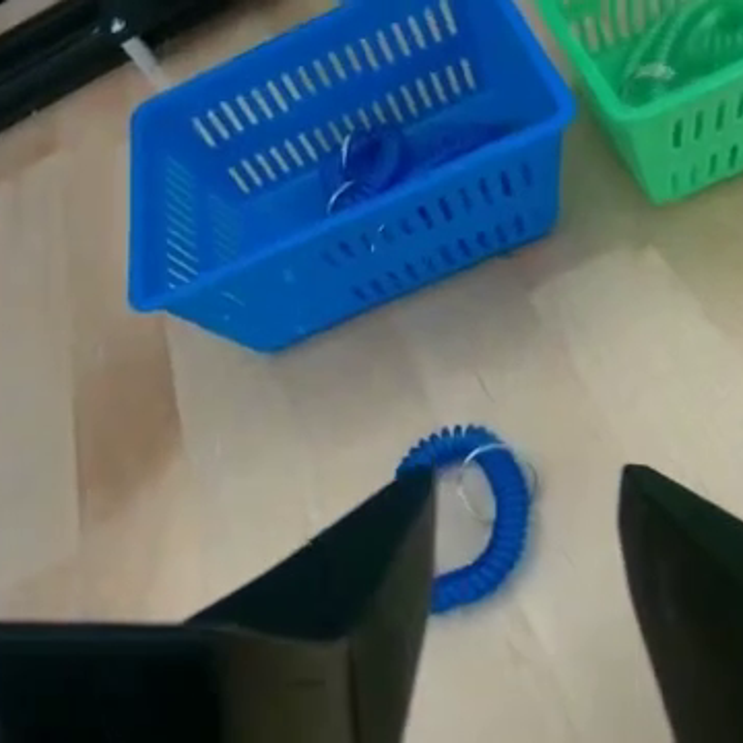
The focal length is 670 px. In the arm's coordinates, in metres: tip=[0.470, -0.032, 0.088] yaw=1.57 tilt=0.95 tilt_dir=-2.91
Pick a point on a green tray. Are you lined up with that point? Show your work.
Green tray: pixel (727, 81)
Where the gripper would land if lowered straight down: (610, 616)
Gap right in the picture ≈ 0.056 m
Gap up in the picture ≈ 0.127 m
Picture right, in the arm's axes = (cos(yaw), sin(yaw)) = (cos(1.57), sin(1.57)) = (0.001, 1.000)
Picture up, in the arm's axes = (-sin(yaw), cos(yaw)) = (-1.000, 0.001)
Move = gap right × picture right + gap up × picture up = 0.056 × (0.001, 1.000) + 0.127 × (-1.000, 0.001) = (-0.127, 0.056) m
Target = tip + move = (0.470, -0.032) + (-0.127, 0.056) = (0.343, 0.024) m
Length of the move = √((-0.127)² + 0.056²) = 0.139 m
Lined up (within 0.02 m)? 0.139 ≥ 0.02, so no
